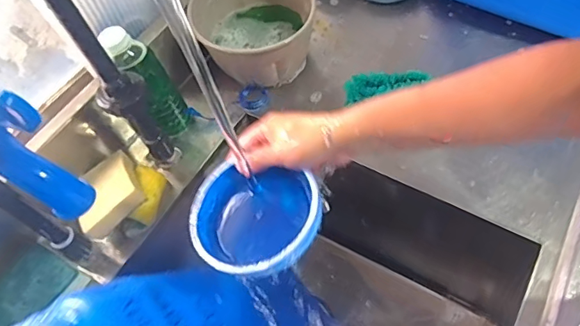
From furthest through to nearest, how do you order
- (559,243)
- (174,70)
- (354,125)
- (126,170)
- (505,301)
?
1. (505,301)
2. (174,70)
3. (126,170)
4. (559,243)
5. (354,125)

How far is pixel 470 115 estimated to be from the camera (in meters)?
0.367

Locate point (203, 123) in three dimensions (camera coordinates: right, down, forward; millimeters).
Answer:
(-117, -55, 670)

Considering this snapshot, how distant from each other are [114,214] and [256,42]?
298 mm

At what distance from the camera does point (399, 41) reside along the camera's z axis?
70.0 cm

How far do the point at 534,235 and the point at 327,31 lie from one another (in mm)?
423

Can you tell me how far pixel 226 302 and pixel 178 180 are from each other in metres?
0.210

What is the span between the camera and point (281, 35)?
68.7 centimetres

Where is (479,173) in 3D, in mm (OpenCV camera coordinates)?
(237, 14, 569)

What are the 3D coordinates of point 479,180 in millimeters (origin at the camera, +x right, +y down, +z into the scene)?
(235, 23, 564)

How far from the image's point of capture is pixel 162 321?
0.446 m

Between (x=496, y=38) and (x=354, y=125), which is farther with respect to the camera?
(x=496, y=38)

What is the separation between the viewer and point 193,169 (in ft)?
2.193

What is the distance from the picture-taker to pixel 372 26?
72.5 cm

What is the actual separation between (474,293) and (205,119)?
20.80 inches

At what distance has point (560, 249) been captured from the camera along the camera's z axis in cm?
50.2

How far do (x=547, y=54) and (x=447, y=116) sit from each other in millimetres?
91

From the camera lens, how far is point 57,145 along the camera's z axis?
0.645 m

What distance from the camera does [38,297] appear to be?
555 mm

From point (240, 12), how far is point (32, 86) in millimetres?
301

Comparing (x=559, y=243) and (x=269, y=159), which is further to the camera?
(x=559, y=243)

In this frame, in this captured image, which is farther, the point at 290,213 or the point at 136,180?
the point at 136,180

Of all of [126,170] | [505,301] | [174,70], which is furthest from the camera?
[505,301]
